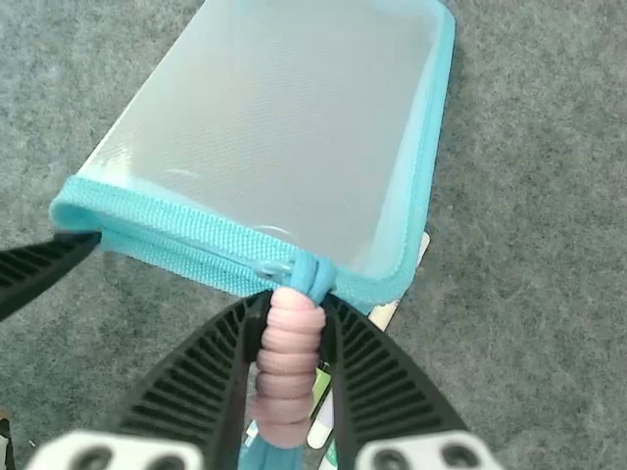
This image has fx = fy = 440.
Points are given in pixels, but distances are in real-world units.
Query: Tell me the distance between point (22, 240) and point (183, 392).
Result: 22.9 centimeters
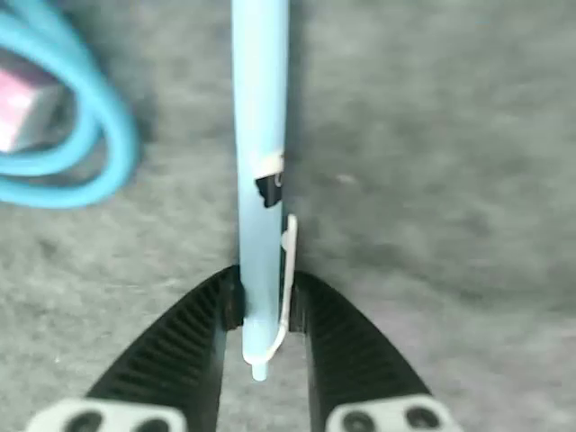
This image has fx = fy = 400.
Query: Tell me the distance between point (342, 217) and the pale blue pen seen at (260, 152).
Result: 2.9 centimeters
